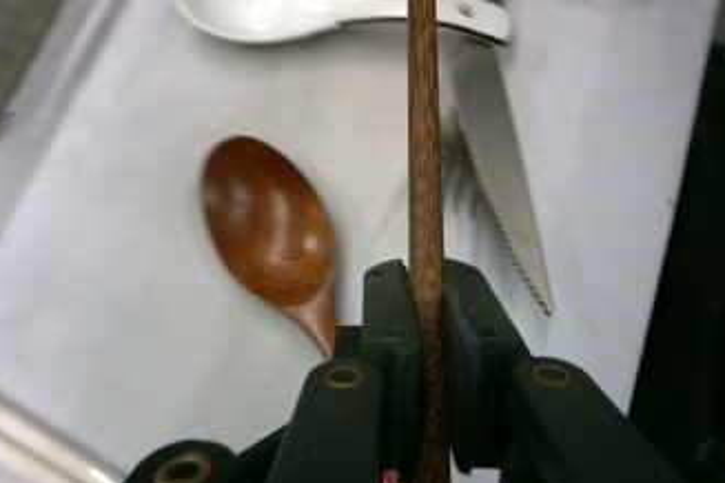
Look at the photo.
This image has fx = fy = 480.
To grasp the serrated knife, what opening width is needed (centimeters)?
1.7 cm

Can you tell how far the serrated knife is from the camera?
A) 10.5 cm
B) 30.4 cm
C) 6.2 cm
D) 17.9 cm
D

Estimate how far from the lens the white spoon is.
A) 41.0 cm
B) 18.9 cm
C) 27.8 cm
B

